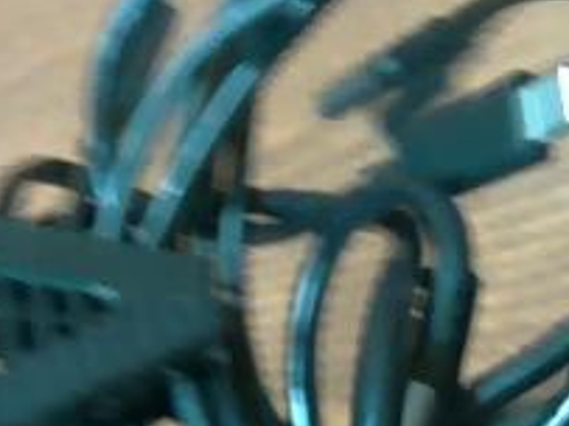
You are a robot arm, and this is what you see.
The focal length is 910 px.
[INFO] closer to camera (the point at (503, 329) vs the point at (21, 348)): The point at (21, 348).
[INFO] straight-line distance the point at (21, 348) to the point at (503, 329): 18.9 cm.
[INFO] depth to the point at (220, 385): 13.2 cm.
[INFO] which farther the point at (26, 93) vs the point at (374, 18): The point at (26, 93).
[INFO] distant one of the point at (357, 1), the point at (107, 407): The point at (357, 1).
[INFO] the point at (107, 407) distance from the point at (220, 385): 1.7 cm.
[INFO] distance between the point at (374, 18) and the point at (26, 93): 25.7 cm.
